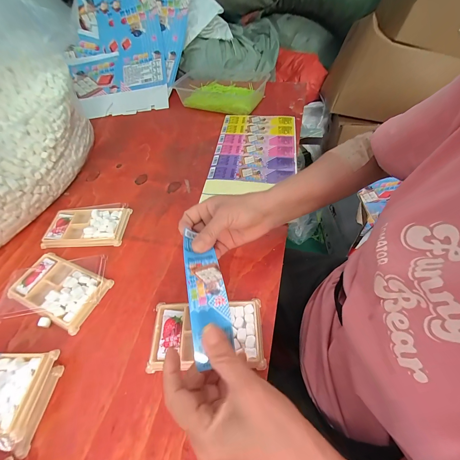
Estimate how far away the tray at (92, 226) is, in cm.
40.4
